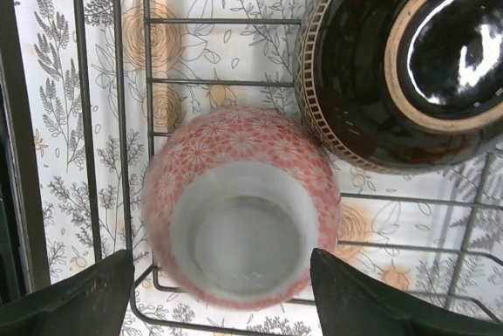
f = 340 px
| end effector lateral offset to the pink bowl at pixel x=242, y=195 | Right 9 mm |
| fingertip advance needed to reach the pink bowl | 20 mm |
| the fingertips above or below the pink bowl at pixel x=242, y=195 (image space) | Below |
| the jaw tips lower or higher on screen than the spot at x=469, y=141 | Lower |
